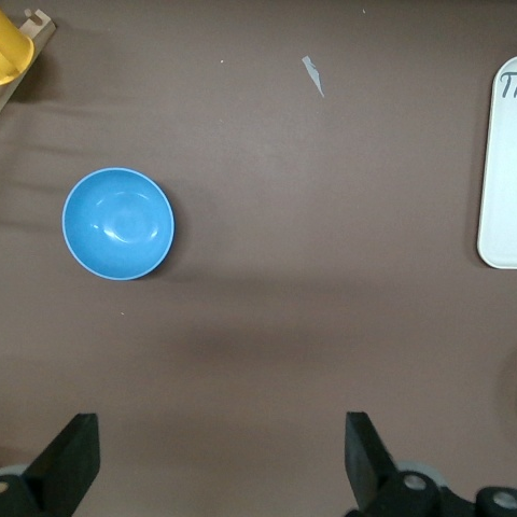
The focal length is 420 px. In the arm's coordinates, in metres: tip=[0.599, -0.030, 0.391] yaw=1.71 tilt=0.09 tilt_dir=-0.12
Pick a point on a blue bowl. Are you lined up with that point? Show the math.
Blue bowl: pixel (119, 223)
Where the gripper would land: (249, 258)
Gap right in the image ≈ -0.165 m
Gap up in the image ≈ 0.051 m
Image right, in the arm's axes = (cos(yaw), sin(yaw)) = (cos(1.71), sin(1.71)) = (-0.139, 0.990)
Image up, in the arm's axes = (-sin(yaw), cos(yaw)) = (-0.990, -0.139)
Move = gap right · image right + gap up · image up = -0.165 · (-0.139, 0.990) + 0.051 · (-0.990, -0.139) = (-0.028, -0.170) m
Goal = tip + move = (0.599, -0.030) + (-0.028, -0.170) = (0.571, -0.200) m
Length of the move = √((-0.028)² + (-0.170)²) = 0.172 m
Lined up (within 0.02 m)? 0.172 ≥ 0.02, so no
